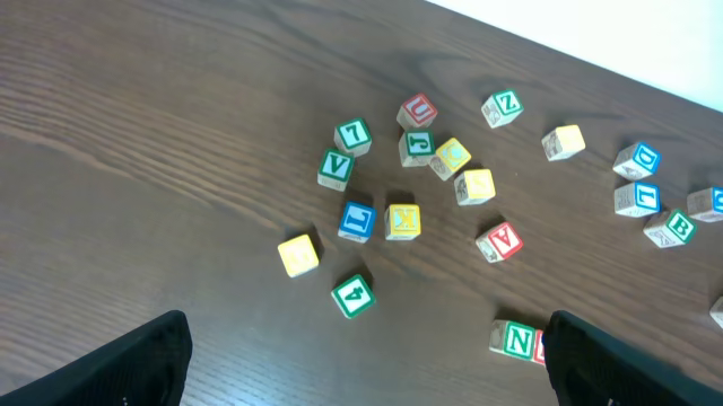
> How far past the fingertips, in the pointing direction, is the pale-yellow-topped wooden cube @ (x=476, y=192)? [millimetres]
About 277 millimeters, forward only.
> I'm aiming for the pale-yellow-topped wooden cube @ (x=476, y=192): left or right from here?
Pretty sure it's right.
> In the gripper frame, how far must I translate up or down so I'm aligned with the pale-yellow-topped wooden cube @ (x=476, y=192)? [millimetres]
Move 85 millimeters down.
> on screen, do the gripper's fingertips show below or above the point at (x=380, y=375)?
The gripper's fingertips appear above the point at (x=380, y=375) in the camera image.
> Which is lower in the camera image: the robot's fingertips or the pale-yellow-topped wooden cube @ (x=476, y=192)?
In the camera image, the robot's fingertips appear lower than the pale-yellow-topped wooden cube @ (x=476, y=192).
